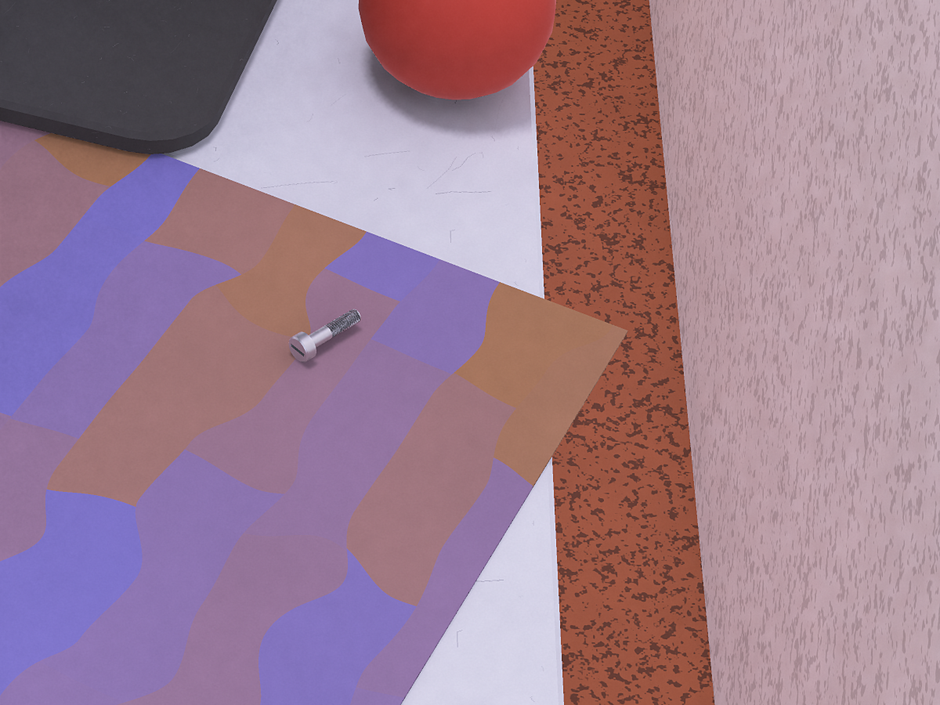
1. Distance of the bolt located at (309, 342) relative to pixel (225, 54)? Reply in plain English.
Best guess: 149 mm.
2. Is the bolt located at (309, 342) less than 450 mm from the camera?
no
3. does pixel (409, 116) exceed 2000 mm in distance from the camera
no
